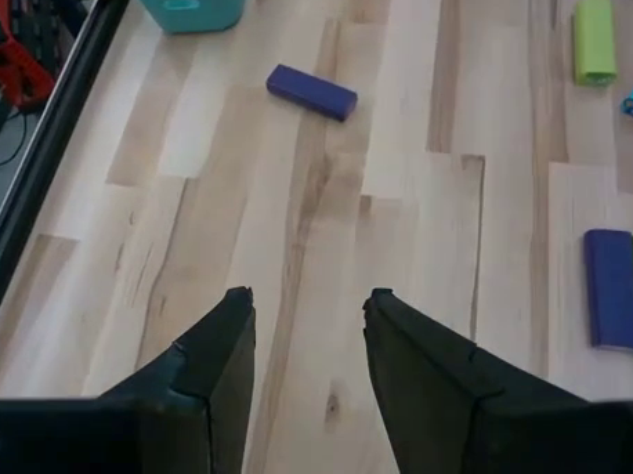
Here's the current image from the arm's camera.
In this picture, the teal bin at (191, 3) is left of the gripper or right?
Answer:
left
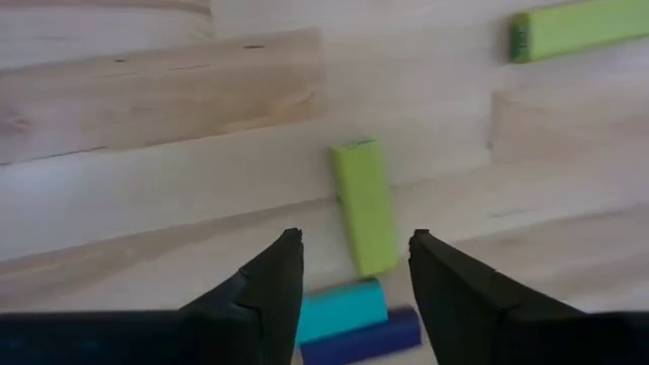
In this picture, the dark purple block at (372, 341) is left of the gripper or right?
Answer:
right
